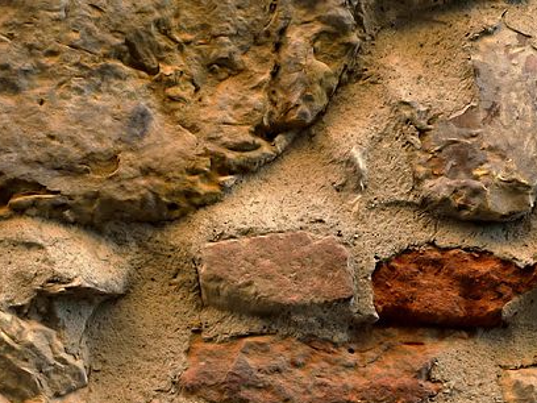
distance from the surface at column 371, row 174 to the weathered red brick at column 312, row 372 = 0.18 m.
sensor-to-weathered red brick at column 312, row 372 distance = 1.43 m.
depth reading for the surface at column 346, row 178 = 1.45 m.
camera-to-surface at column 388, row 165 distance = 1.45 m.
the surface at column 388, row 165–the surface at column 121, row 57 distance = 0.25 m.
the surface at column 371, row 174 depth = 1.45 m.
